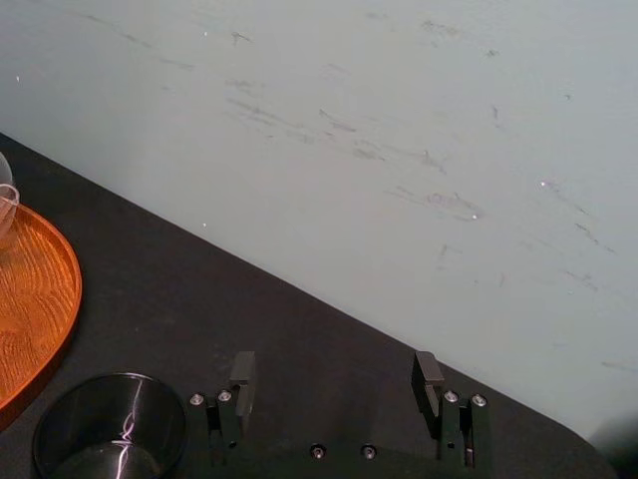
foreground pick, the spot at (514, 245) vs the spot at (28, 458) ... the spot at (28, 458)
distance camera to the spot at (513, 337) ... 387 mm
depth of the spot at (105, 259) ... 369 mm
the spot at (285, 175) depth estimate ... 403 mm
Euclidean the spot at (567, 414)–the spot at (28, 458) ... 457 mm
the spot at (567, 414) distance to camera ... 400 mm
